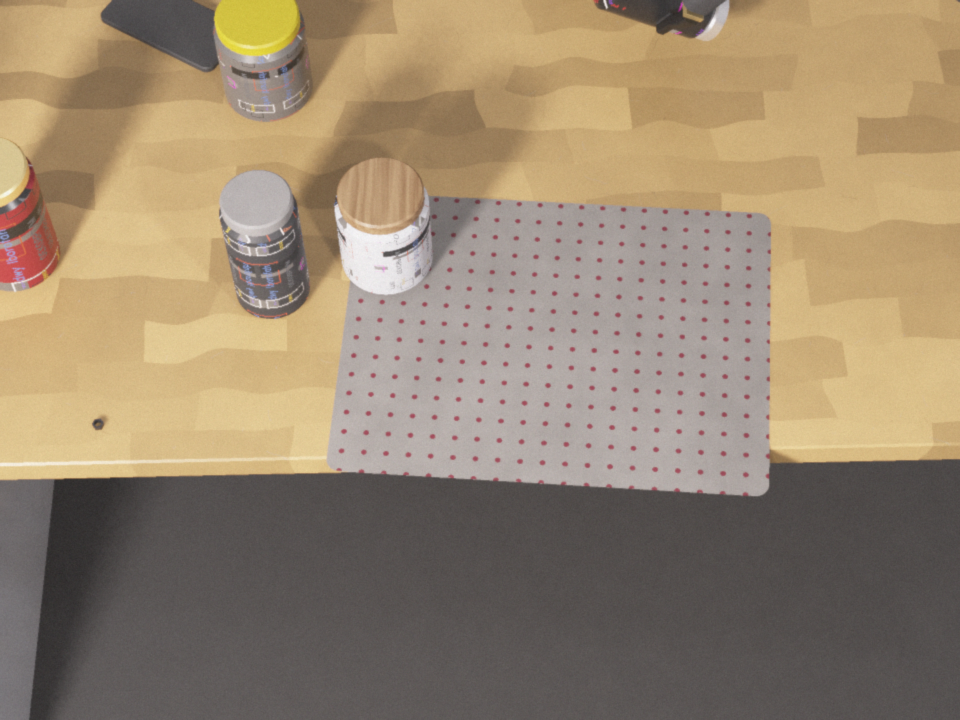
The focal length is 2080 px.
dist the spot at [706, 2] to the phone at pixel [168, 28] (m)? 0.56 m
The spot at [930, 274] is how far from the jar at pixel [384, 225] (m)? 0.53 m
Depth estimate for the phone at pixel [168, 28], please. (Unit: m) 2.14 m
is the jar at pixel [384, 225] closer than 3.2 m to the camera Yes
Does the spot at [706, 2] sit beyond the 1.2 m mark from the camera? Yes
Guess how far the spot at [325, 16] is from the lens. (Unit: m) 2.16 m
